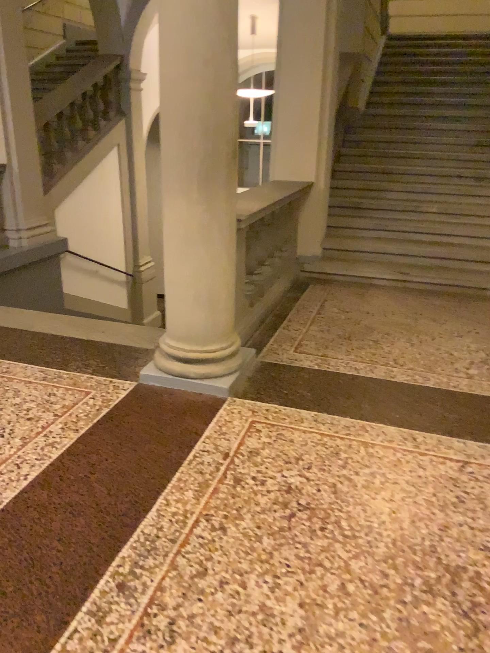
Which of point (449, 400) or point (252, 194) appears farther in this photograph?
point (252, 194)

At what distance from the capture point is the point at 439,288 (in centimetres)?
480

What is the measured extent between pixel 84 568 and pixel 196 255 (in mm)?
1530

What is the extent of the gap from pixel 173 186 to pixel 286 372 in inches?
48.9

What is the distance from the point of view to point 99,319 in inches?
151

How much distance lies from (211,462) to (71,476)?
0.58 m

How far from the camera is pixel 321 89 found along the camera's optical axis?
4664 mm

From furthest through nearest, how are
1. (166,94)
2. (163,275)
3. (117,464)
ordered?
1. (163,275)
2. (166,94)
3. (117,464)

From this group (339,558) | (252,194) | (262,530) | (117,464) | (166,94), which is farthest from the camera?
(252,194)

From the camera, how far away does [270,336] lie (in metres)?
3.66

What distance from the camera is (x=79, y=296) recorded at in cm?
379

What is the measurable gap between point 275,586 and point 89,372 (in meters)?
1.78

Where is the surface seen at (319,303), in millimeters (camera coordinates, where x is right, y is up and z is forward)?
(608, 128, 4375)

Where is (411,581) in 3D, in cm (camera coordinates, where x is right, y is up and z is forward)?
(54, -84, 174)

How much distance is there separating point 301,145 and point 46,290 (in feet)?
8.19

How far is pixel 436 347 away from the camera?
357 centimetres

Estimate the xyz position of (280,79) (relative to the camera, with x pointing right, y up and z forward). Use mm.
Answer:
(316, 2068, 4648)

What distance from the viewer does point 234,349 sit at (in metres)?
2.97

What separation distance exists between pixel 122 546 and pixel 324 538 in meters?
0.70

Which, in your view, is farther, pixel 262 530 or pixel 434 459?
pixel 434 459

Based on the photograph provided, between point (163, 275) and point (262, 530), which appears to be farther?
point (163, 275)

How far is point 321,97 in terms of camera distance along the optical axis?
4684mm

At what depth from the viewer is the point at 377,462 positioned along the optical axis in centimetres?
235
